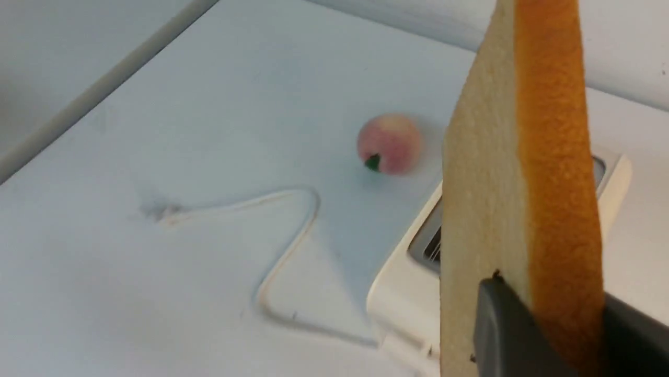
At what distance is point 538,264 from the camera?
0.280 feet

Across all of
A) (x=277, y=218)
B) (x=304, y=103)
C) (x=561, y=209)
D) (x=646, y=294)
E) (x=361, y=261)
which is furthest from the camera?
(x=304, y=103)

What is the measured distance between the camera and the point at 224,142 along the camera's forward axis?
2.306 feet

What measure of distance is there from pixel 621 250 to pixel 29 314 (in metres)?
0.704

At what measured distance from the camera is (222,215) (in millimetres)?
627

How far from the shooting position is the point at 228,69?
0.797 metres

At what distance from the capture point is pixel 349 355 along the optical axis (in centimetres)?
49.0

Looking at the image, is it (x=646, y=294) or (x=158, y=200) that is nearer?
(x=646, y=294)

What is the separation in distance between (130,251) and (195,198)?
108mm

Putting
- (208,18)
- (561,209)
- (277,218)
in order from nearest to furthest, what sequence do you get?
1. (561,209)
2. (277,218)
3. (208,18)

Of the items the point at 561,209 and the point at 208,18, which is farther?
the point at 208,18

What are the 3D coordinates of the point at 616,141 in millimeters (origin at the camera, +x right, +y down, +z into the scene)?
(315, -65, 552)

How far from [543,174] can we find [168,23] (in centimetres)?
93.1

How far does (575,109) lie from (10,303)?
2.434 feet

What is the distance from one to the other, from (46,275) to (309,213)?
36.9 centimetres

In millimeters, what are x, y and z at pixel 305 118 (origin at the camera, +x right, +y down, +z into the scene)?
(-57, -116, 693)

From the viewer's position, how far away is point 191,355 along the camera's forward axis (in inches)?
20.85

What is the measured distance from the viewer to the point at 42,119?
2.611 ft

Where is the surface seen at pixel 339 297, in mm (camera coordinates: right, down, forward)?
(-6, 111, 527)

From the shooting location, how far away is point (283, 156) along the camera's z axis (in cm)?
66.1

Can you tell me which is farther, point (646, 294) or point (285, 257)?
point (285, 257)

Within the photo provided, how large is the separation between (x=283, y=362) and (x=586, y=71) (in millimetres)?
515

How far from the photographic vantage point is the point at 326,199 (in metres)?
0.603
